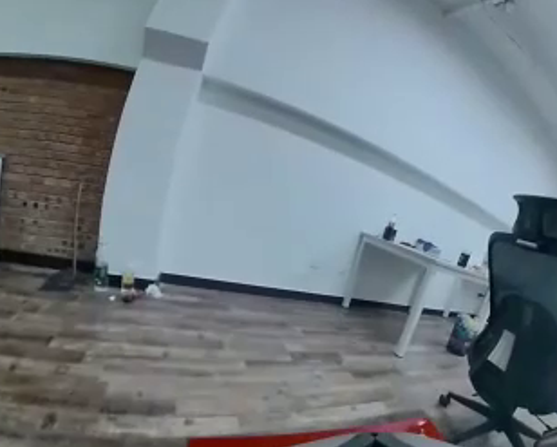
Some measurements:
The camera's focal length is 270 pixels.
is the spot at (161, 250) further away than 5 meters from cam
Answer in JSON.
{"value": false}

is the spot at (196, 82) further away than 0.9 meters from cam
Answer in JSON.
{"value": true}

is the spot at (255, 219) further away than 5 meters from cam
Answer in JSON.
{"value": false}

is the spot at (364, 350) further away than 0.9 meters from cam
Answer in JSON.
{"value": true}

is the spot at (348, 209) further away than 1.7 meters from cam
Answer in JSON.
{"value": true}

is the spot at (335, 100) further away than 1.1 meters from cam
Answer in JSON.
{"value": true}

